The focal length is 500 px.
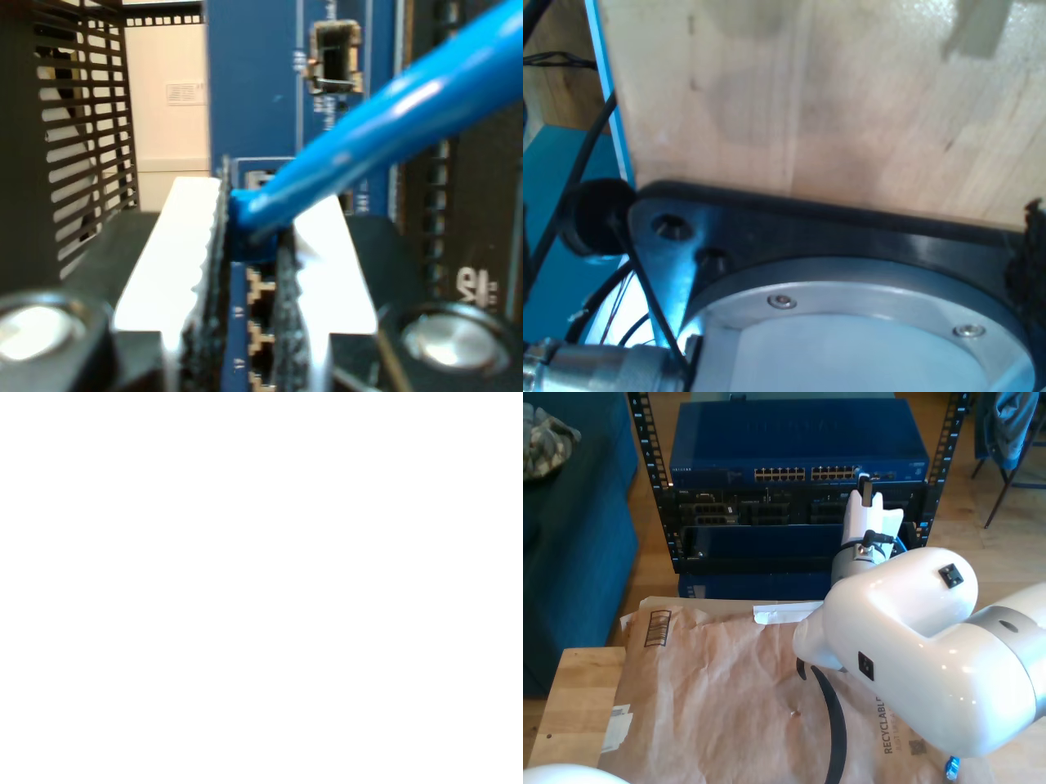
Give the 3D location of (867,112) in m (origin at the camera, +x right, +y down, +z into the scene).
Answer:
(0.018, -0.018, 0.104)

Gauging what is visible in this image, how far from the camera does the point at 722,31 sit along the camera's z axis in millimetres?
95

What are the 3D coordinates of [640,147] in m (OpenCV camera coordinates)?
(-0.035, -0.013, 0.121)

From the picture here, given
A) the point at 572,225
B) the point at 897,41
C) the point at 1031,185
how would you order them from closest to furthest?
the point at 897,41 → the point at 1031,185 → the point at 572,225

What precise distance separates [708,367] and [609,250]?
0.146 feet

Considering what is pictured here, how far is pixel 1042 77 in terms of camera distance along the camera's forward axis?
9.3 centimetres

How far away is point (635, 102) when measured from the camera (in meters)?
0.111

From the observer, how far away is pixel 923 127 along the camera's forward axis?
10.5 cm

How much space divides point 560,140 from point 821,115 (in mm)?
1226

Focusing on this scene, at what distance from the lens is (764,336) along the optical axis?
14.3cm

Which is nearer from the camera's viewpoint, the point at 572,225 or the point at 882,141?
the point at 882,141

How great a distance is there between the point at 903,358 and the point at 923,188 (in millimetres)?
47

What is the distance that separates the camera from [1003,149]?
10.6 cm

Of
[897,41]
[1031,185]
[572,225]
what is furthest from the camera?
[572,225]

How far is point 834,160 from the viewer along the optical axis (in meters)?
0.115

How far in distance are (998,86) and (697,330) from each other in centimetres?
11.0

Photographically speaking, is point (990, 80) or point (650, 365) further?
point (650, 365)

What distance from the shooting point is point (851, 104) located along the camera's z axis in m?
0.103

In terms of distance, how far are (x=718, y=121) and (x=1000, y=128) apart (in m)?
0.060

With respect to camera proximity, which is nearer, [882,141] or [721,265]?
[882,141]

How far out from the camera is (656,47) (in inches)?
3.94

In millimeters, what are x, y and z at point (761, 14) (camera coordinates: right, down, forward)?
(-4, -34, 91)
